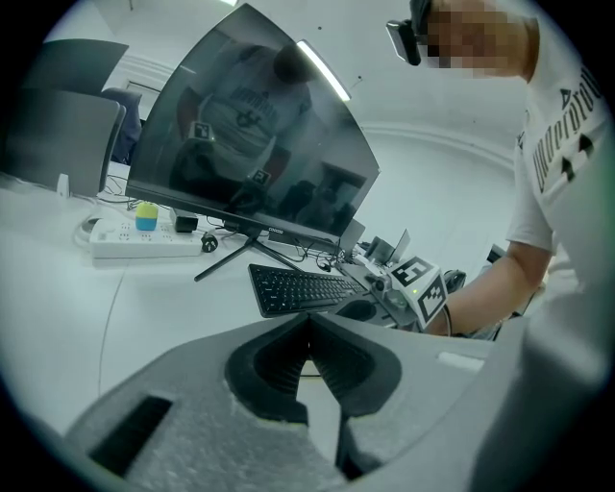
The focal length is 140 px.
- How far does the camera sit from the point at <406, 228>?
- Approximately 200.2 centimeters.
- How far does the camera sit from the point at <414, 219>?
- Approximately 193.5 centimeters.
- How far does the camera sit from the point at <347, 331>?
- Approximately 7.9 centimeters.
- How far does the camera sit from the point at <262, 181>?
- Approximately 27.1 centimeters.
